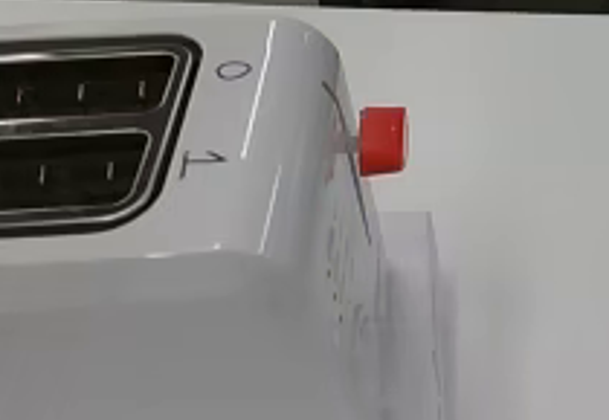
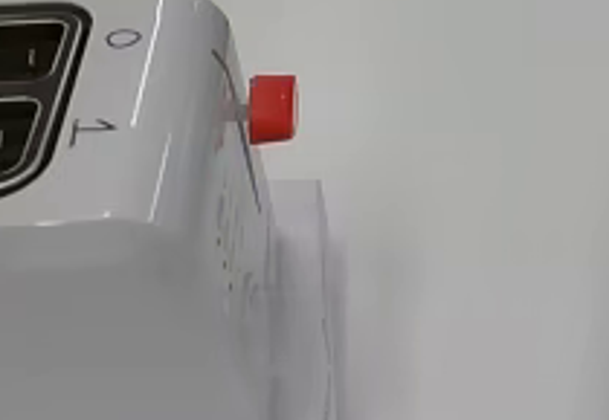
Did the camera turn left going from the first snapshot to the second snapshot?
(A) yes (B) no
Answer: (B)
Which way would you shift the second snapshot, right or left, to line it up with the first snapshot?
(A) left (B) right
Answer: (B)
